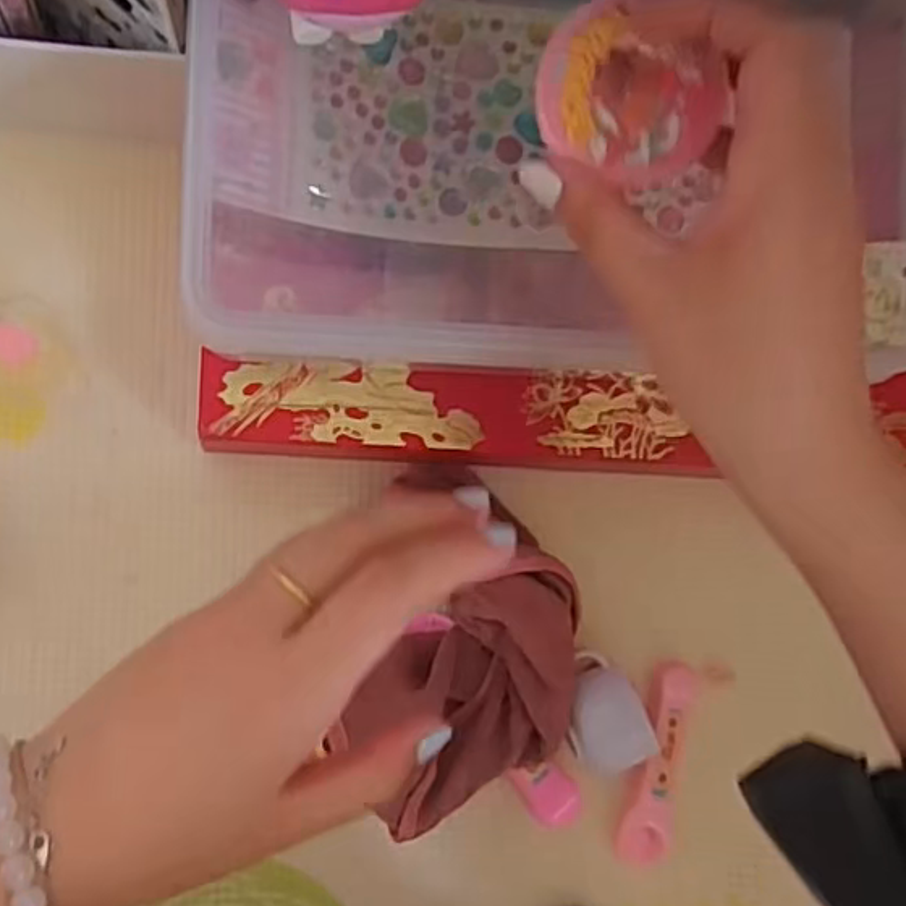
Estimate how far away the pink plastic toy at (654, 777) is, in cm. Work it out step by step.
Opposite edges: (681, 662), (633, 864)
Actual span ≈ 10.6 cm
Span in the image = √((681 − 633)² + (864 − 662)²) = 208 px
Focal length ≈ 910 px
Distance = focal length × actual span ÷ span in the image = 910 × 10.6 ÷ 208 = 46.4 cm
